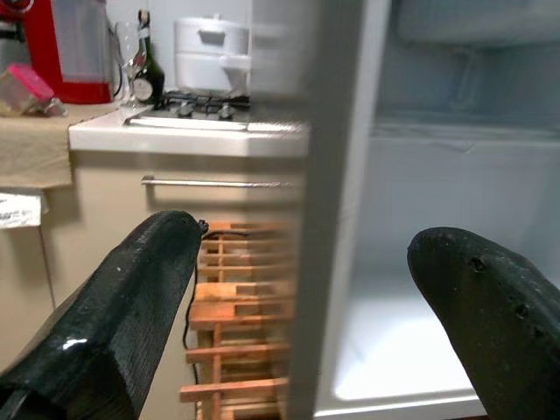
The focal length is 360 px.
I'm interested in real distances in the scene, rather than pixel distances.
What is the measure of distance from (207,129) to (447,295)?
59.0cm

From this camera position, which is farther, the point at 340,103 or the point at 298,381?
the point at 298,381

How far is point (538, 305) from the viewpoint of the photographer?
0.061 m

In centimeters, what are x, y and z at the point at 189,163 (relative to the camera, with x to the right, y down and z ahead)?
(-16.1, -7.4, 62.7)

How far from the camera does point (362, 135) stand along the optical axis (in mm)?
206

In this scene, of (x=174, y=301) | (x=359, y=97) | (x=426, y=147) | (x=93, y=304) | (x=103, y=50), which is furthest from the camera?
(x=103, y=50)

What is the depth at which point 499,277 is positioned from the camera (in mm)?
69

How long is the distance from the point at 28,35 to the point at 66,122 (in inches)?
15.06

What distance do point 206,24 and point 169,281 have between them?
870mm

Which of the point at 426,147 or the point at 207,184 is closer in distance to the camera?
the point at 426,147

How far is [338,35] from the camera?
0.606 feet

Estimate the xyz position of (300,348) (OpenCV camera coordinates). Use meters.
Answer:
(0.015, 0.104, 0.256)

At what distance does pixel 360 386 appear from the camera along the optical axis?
29.0 cm

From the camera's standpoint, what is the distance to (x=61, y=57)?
0.836 m

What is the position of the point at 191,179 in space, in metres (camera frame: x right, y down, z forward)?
(-0.161, -0.045, 0.640)

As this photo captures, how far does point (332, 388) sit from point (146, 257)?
0.862 feet

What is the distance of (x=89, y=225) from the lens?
64.2 centimetres

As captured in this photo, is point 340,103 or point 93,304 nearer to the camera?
point 93,304

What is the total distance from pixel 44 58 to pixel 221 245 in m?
0.663

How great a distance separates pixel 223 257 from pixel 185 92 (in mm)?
536

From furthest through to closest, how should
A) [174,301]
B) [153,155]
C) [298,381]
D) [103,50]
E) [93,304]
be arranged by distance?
[103,50] > [153,155] > [298,381] > [174,301] > [93,304]

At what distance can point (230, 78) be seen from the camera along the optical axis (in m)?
0.875

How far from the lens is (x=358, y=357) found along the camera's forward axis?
31.7 centimetres
